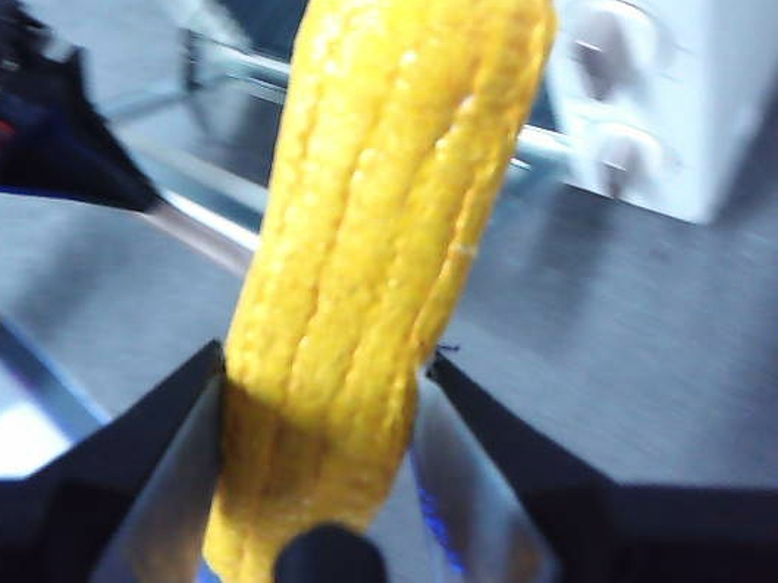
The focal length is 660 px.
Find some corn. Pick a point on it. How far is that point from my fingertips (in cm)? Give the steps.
Where the fingertips would meet: at (319, 356), depth ≈ 13.4 cm
Corn: at (389, 201), depth ≈ 9.9 cm
Forward = object depth - fingertip depth = 9.9 - 13.4 = -3.5 cm
Right of the fingertips ≈ 1.1 cm
Down from the fingertips ≈ -3.0 cm
Straight-line distance = √(forward² + right² + down²) = √((-3.5)² + 1.1² + (-3.0)²) = 4.7 cm
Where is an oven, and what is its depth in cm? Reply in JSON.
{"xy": [721, 24], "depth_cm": 23.0}
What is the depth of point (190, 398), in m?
0.102
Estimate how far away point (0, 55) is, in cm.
30.1
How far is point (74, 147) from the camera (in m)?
0.320
